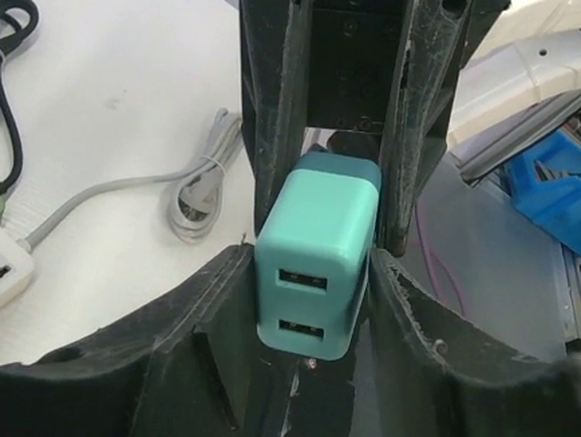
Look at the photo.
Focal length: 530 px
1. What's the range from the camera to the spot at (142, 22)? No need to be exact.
Maybe 62 cm.
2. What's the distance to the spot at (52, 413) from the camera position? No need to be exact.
It's roughly 5 cm from the lens.
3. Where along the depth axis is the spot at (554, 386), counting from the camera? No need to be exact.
Around 3 cm.
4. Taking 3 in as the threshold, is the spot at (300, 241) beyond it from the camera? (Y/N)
Y
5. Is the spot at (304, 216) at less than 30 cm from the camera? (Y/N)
Y
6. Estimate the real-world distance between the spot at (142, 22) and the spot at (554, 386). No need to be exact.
About 66 cm.
